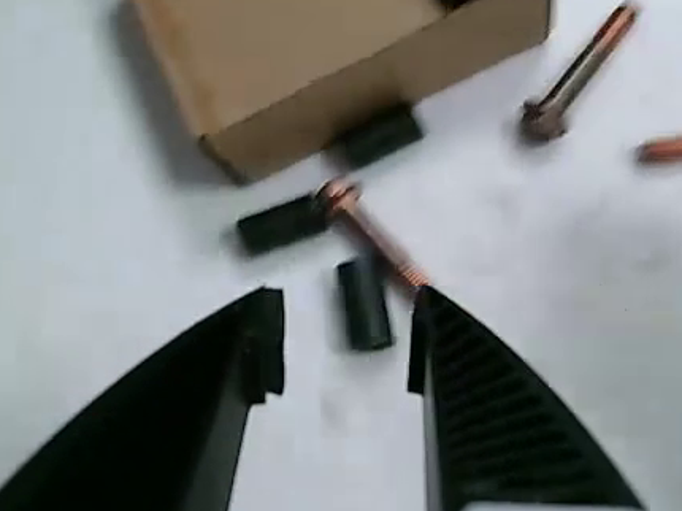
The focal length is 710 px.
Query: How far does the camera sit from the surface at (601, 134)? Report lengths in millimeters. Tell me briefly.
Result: The camera is separated from the surface at (601, 134) by 286 mm.
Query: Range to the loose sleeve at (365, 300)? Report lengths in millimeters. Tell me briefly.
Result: Measured from the camera, the loose sleeve at (365, 300) is 267 mm away.
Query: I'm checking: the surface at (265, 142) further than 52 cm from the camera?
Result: No.
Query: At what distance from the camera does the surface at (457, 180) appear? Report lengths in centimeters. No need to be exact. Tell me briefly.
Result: The surface at (457, 180) has a depth from the camera of 29 cm.
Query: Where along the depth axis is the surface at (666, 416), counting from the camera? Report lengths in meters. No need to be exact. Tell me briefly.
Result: The surface at (666, 416) lies at roughly 0.25 m from the camera.
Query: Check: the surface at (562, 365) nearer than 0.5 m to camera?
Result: Yes.
